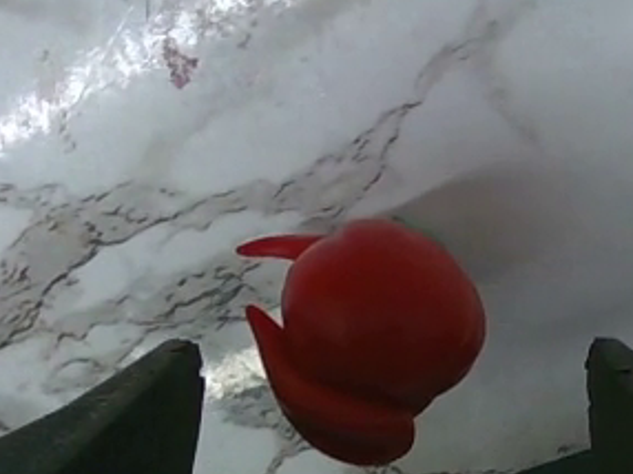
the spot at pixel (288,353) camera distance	14.1cm
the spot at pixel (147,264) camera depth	19.4cm
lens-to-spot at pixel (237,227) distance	18.6cm
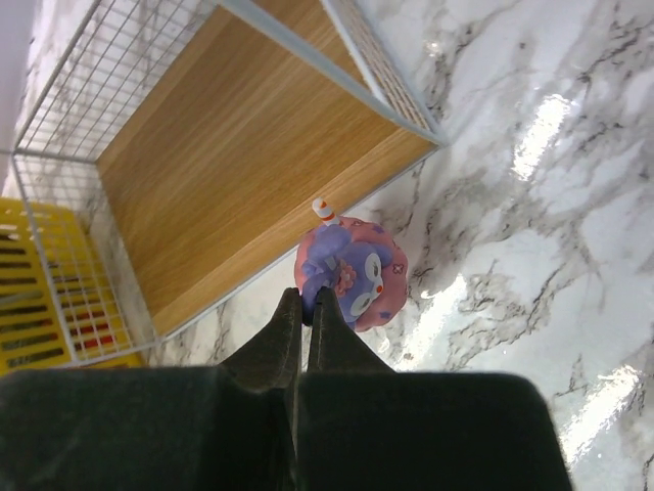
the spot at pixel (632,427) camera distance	19.5cm
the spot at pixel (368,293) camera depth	17.0cm
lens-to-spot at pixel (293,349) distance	9.1cm
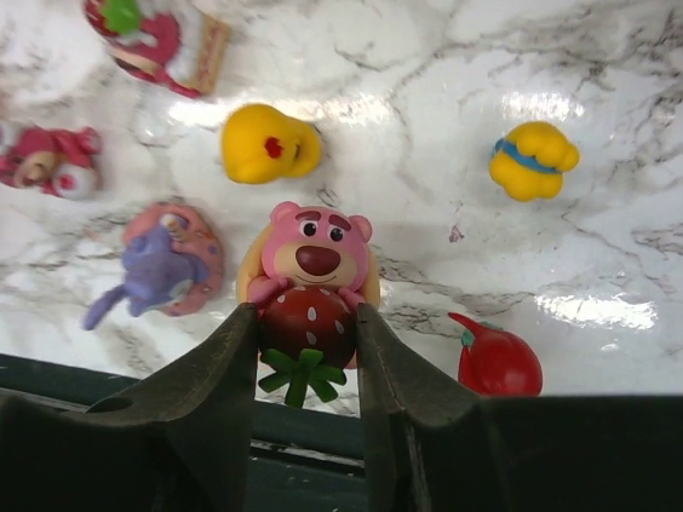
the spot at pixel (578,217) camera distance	22.6cm
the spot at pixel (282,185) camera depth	25.7cm
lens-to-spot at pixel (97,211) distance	28.7cm
